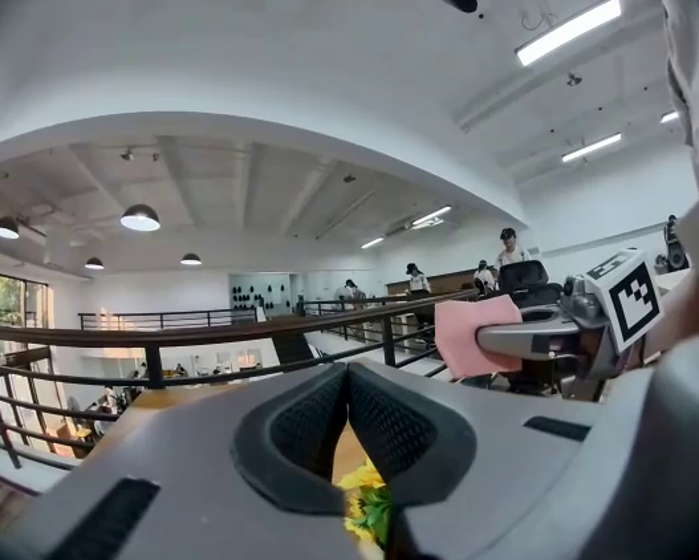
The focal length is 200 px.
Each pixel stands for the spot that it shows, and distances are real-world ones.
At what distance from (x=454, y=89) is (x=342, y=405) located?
3.191 metres

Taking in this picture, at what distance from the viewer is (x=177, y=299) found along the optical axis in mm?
4333

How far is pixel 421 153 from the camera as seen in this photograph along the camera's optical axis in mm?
1603

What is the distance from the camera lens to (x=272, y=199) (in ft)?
13.546

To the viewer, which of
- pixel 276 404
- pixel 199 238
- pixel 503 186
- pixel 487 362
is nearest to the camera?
pixel 276 404

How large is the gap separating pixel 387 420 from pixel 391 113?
2199 millimetres

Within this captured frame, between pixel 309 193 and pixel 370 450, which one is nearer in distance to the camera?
pixel 370 450

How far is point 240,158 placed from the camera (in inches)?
106.95

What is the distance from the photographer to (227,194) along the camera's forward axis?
3.578 m

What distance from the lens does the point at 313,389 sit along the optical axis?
0.264ft

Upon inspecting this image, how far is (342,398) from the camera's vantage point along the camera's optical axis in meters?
0.100

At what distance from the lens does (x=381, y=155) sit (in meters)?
1.329

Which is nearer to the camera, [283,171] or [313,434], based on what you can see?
[313,434]

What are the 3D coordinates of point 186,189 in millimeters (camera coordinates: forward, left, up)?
(3014, 3194, 1728)

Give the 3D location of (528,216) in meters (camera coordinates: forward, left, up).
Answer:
(3.411, -3.937, 1.309)

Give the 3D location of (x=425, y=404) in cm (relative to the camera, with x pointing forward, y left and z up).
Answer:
(6.7, -2.8, -4.7)

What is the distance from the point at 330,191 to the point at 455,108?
2791mm

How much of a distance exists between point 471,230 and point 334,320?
195.09 inches

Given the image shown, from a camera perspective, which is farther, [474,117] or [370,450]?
[474,117]

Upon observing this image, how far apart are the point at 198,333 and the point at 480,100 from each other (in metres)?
3.744

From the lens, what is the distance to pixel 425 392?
0.241ft

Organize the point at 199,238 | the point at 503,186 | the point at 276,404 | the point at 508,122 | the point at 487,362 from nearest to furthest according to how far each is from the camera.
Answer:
the point at 276,404, the point at 487,362, the point at 508,122, the point at 503,186, the point at 199,238

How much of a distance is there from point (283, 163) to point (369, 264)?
386.2 centimetres
